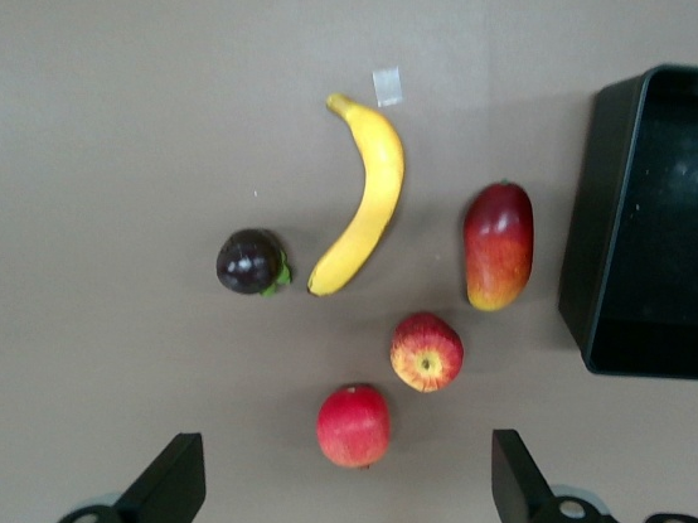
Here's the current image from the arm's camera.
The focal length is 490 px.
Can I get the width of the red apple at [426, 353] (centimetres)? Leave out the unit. 7.3
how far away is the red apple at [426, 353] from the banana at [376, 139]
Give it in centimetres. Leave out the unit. 19.9
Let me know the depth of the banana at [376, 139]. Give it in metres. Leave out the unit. 0.429
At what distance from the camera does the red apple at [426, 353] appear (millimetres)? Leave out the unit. 452
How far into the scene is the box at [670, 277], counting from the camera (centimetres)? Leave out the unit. 48.0
